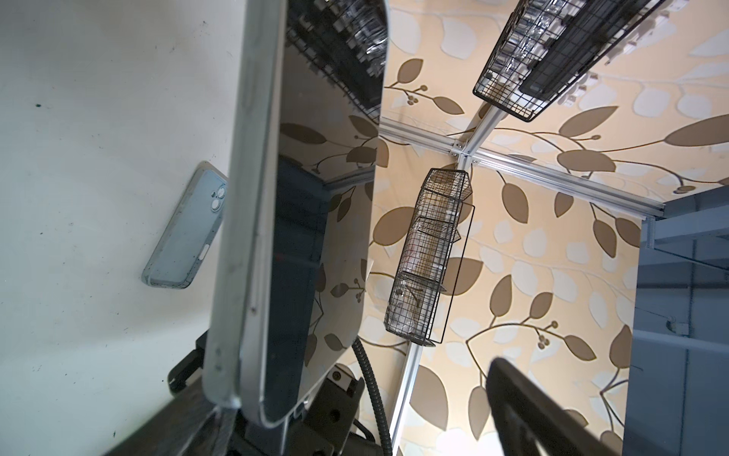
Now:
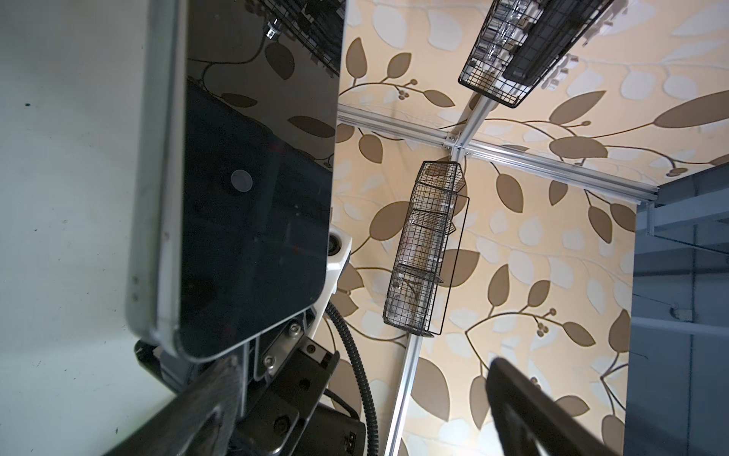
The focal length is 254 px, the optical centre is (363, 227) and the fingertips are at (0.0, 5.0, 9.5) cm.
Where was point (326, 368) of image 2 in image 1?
[352, 396]
